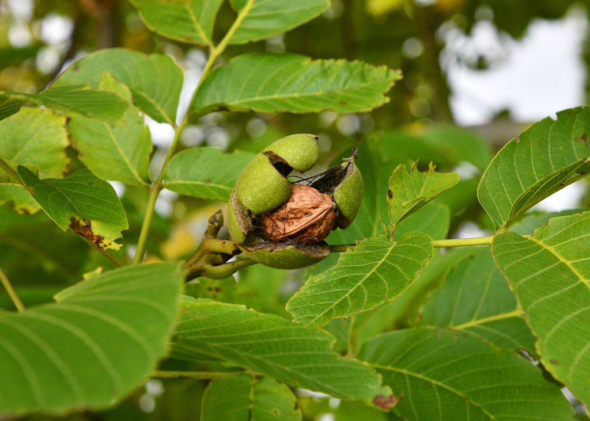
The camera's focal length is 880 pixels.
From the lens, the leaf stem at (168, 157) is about 0.44 m away.
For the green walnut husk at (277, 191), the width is 0.06 m.
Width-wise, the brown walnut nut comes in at 0.03 m.
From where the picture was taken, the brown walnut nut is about 0.35 m away.
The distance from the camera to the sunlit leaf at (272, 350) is 0.32 m.
